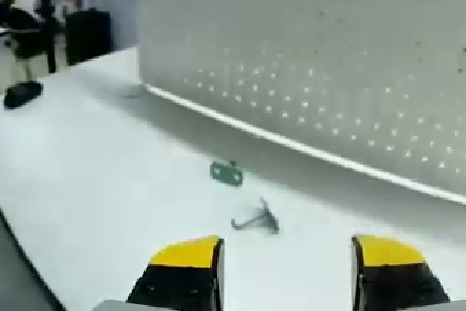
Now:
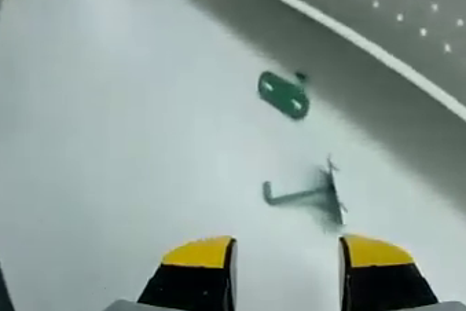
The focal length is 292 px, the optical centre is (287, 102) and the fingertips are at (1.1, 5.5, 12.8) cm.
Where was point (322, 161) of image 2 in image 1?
[257, 203]
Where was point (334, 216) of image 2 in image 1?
[272, 230]
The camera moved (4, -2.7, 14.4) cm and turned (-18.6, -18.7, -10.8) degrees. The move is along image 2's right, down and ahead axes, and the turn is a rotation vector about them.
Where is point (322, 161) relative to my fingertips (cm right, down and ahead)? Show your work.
In image 1: (257, 203)
Lens distortion: too large to triangulate
Estimated depth ≈ 18.7 cm
Right of the camera = (x - centre x) · depth / focal length = (322 - 287) · 18.7 / 292 = 2.2 cm
Down from the camera = (y - centre y) · depth / focal length = (161 - 102) · 18.7 / 292 = 3.8 cm
Offset = (right, down, depth) - fingertips = (2.2, 3.8, 18.7) - (1.1, 5.5, 12.8) = (1.1, -1.7, 5.9) cm
If I closed now, would that point be between the fingertips? no
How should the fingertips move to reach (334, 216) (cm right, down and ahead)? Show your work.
In image 1: (272, 230)
Lens distortion: too large to triangulate
Estimated depth ≈ 16.1 cm
Right of the camera ≈ 2.8 cm
Down from the camera ≈ 6.7 cm
Offset = (right, down, depth) - fingertips = (2.8, 6.7, 16.1) - (1.1, 5.5, 12.8) = (1.7, 1.2, 3.3) cm
If I closed now, would that point be between the fingertips? no
